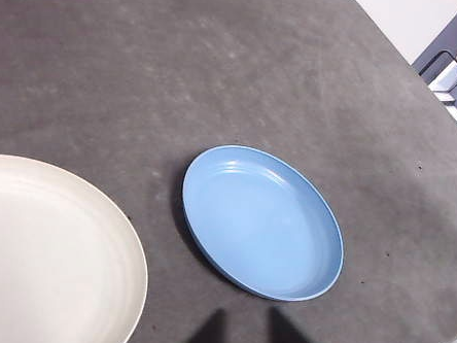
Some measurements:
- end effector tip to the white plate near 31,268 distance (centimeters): 29.9
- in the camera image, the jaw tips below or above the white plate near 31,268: below
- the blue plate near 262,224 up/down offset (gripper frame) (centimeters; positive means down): +12.6
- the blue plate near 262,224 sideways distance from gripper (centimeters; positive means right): +1.5
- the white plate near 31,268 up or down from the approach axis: down
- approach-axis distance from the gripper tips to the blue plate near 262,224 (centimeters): 37.6
